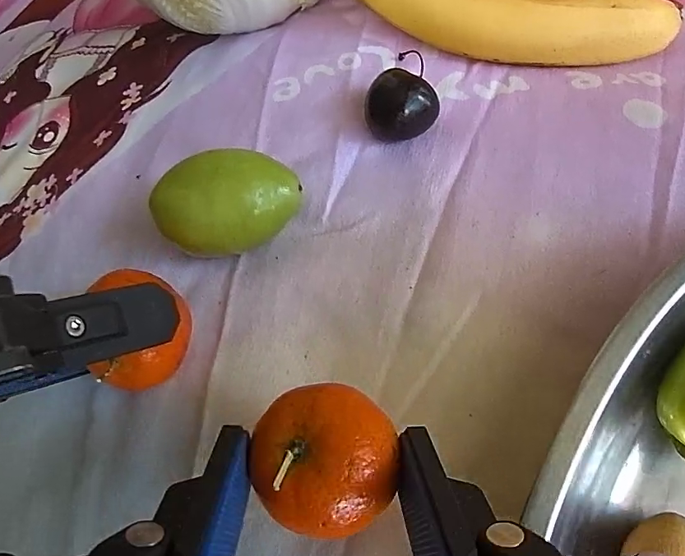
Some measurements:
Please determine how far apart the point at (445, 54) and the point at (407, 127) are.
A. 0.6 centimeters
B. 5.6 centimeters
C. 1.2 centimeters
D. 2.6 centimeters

B

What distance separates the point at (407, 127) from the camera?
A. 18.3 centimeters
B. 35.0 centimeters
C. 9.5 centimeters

A

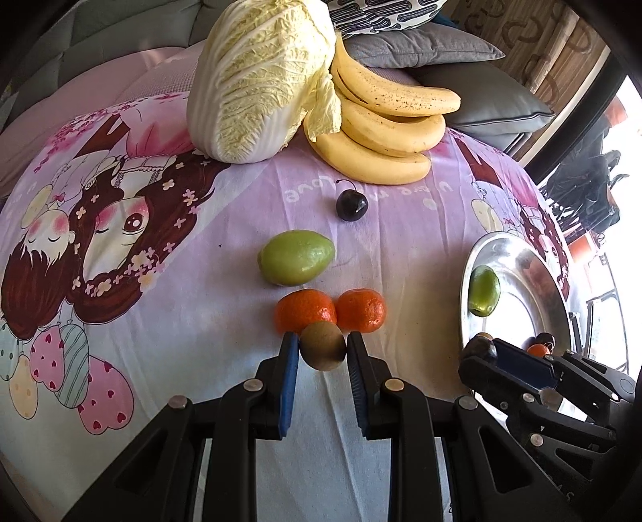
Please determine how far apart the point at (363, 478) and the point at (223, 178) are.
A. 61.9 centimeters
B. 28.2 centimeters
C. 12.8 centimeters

B

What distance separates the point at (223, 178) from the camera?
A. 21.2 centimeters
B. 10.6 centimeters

A

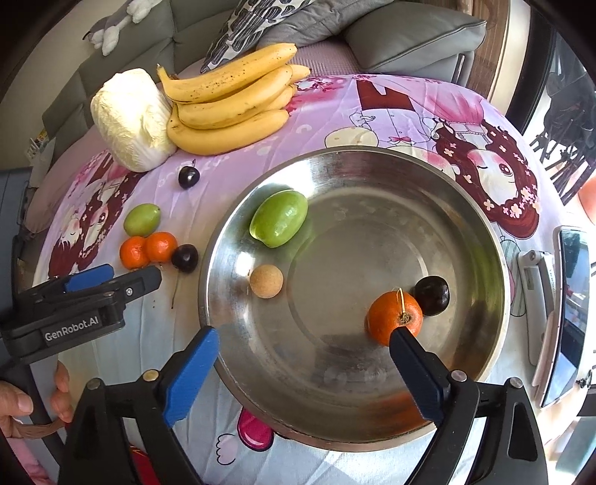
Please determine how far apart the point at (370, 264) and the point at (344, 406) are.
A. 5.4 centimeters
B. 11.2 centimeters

B

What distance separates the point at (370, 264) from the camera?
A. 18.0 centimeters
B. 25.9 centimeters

A

